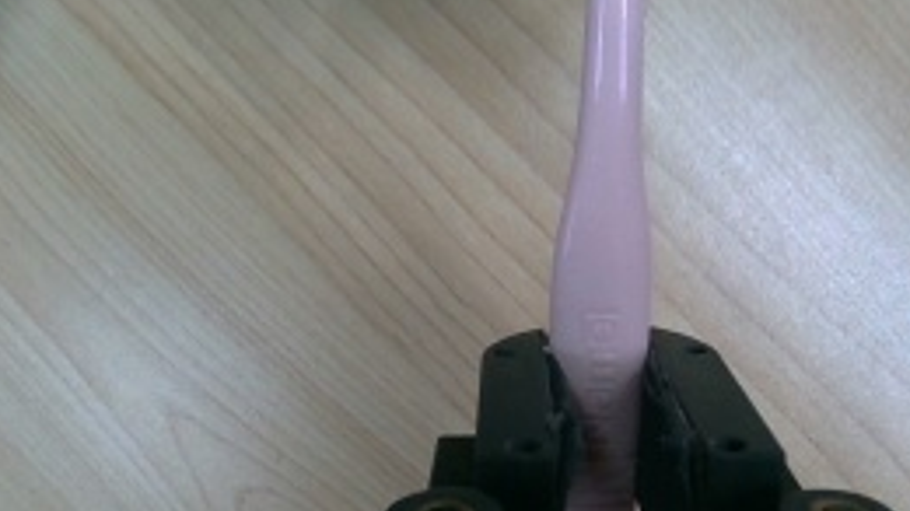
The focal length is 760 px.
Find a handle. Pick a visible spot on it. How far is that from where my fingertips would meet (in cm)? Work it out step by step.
Where the fingertips would meet: pixel (586, 407), depth ≈ 11.2 cm
Handle: pixel (603, 334), depth ≈ 9.4 cm
Forward = object depth − fingertip depth = 9.4 − 11.2 = -1.8 cm
Right of the fingertips ≈ 0.1 cm
Down from the fingertips ≈ -1.0 cm
Straight-line distance = √(forward² + right² + down²) = √((-1.8)² + 0.1² + (-1.0)²) = 2.1 cm
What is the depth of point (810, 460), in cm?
18.0
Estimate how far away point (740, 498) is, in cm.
7.5
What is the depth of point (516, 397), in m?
0.087
